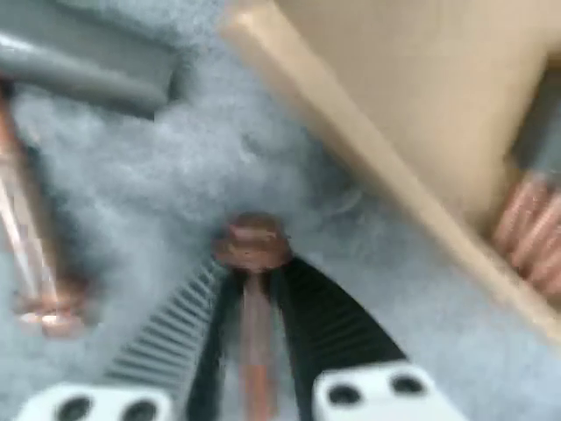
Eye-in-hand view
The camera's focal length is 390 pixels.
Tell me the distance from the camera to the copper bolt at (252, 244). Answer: 10.9 centimeters
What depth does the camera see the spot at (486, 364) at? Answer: 14.6 centimeters
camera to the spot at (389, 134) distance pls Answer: 12.2 centimeters
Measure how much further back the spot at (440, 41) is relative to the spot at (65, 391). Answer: 4.7 centimeters
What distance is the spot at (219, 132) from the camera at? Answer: 11.0 centimeters
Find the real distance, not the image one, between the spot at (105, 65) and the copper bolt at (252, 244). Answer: 5.7 centimeters
